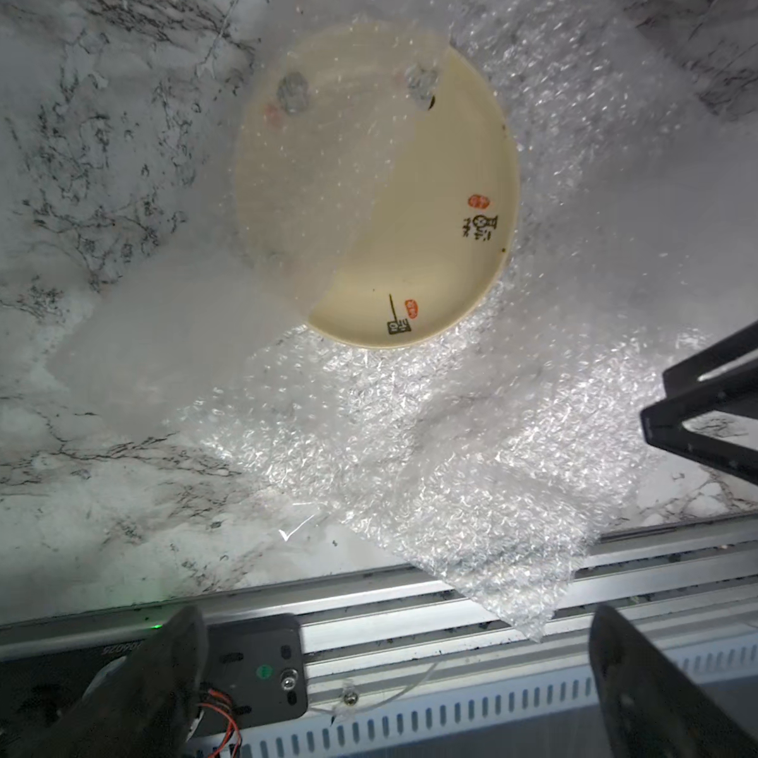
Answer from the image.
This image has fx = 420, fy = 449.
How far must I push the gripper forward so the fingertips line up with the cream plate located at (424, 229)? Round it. 20 centimeters
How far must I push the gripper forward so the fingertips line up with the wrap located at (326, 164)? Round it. 20 centimeters
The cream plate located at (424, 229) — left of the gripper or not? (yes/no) No
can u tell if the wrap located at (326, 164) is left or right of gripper Left
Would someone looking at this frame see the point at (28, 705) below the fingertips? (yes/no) Yes
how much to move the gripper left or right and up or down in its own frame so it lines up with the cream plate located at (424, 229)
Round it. Right: 2 centimeters / up: 5 centimeters
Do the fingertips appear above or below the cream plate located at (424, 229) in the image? Below
